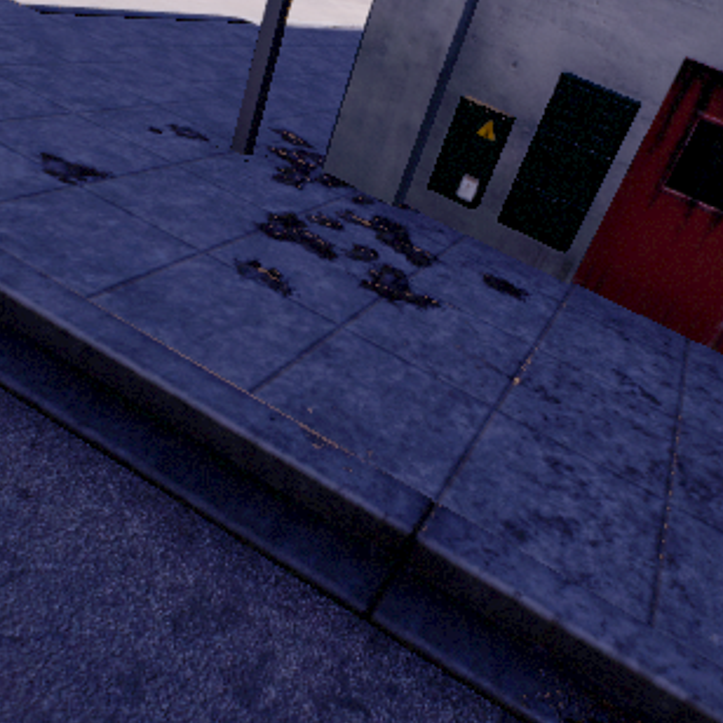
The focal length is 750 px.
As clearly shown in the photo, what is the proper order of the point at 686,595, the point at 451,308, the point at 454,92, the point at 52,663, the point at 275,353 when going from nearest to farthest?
the point at 52,663 → the point at 686,595 → the point at 275,353 → the point at 451,308 → the point at 454,92

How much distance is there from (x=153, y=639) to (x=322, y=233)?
432cm

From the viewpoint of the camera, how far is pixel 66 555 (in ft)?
11.4

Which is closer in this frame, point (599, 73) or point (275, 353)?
point (275, 353)

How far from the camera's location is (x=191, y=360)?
4.51 meters

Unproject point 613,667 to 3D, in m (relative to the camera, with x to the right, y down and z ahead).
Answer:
(1.21, 1.46, 3.67)

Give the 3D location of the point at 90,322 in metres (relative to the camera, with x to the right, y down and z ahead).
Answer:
(-1.62, -0.24, 4.49)

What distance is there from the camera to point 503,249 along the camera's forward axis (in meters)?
7.97

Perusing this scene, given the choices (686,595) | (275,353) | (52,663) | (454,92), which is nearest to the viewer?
(52,663)

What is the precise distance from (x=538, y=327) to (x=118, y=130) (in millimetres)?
4507

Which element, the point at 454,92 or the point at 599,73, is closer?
the point at 599,73

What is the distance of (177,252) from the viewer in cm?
564

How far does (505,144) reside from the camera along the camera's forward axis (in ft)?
24.8

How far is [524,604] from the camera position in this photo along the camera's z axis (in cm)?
376

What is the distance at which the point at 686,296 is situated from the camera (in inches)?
295

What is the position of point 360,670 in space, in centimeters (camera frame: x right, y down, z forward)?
(0, 138, 346)

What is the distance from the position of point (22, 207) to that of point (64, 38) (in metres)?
5.19

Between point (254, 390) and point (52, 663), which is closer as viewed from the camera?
point (52, 663)

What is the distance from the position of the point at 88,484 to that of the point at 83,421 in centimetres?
42

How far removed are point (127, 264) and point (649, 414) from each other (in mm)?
4101

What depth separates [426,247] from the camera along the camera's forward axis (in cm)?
738

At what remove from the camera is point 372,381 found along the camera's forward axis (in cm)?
500

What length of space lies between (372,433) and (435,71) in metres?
4.44
